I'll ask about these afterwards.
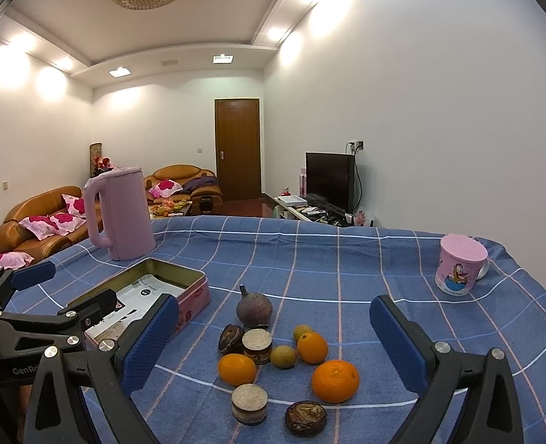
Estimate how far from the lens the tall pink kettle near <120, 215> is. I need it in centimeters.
About 45.6 centimeters.
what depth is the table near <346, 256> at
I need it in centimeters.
About 44.7 centimeters.
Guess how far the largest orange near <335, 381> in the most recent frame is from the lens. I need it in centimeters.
About 16.9 centimeters.
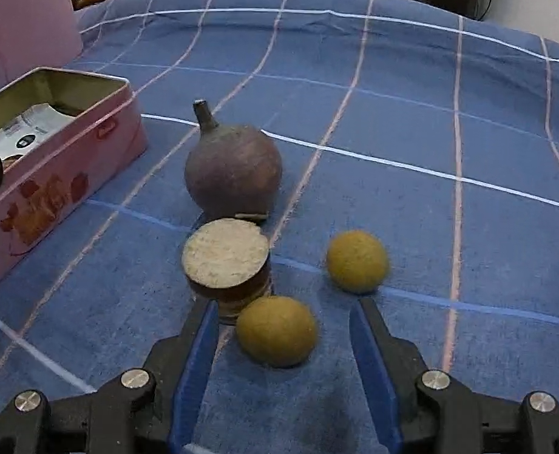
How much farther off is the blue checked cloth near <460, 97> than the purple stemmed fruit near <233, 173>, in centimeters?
About 11.2 centimeters.
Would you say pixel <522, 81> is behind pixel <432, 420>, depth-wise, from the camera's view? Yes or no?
Yes.
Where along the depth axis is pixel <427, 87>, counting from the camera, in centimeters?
About 28.3 centimeters.
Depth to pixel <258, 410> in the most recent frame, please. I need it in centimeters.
About 12.4 centimeters.
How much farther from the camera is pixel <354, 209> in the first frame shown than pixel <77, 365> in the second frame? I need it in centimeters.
164.1 centimeters.
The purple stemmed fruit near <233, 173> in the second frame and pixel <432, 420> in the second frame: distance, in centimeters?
About 12.7 centimeters.
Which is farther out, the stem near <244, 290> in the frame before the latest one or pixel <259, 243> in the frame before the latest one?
Pixel <259, 243> in the frame before the latest one.
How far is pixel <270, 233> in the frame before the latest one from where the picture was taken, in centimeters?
About 50.9 centimeters.
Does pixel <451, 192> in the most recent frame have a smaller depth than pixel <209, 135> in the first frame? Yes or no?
Yes.
